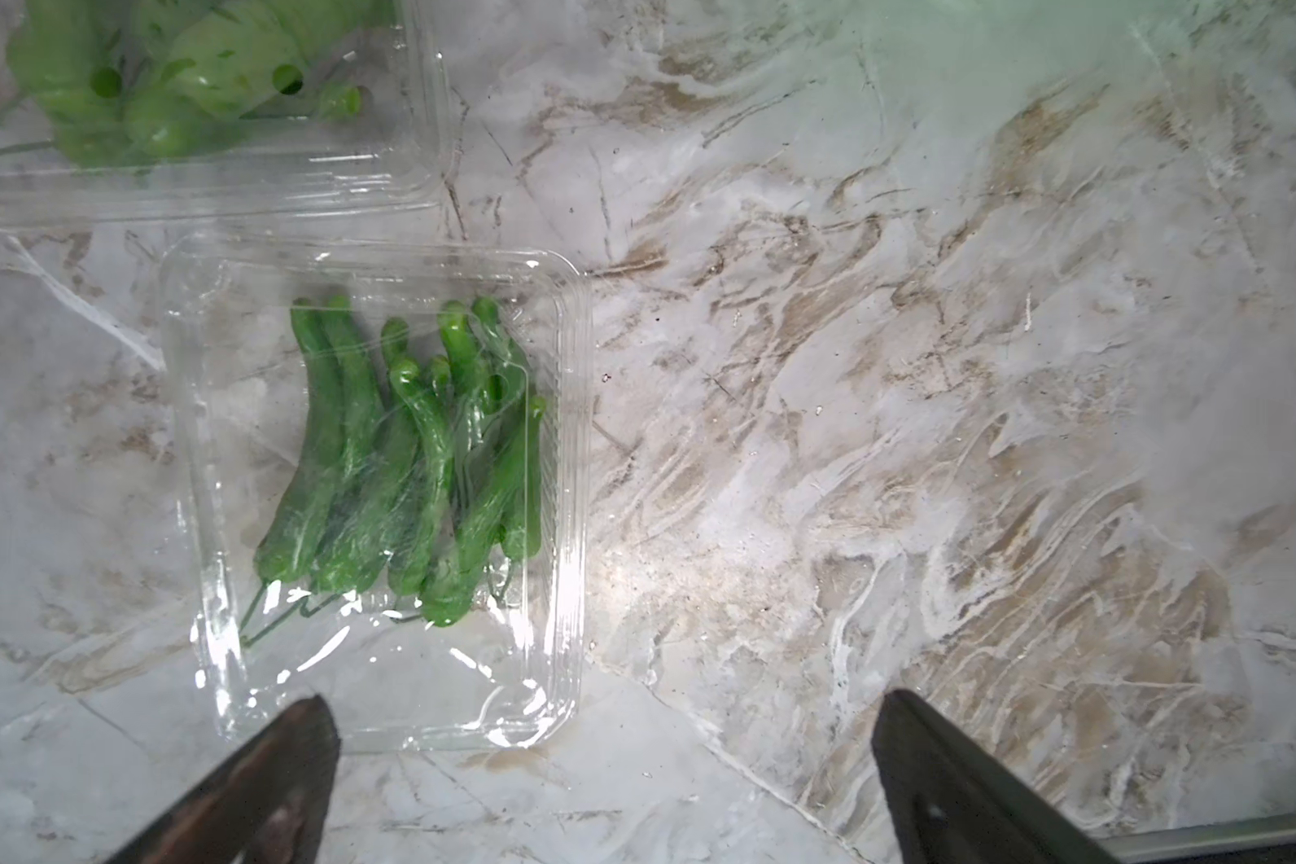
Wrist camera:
How wide is the container near (479, 682) from the gripper's point of view?
about 17.4 centimeters

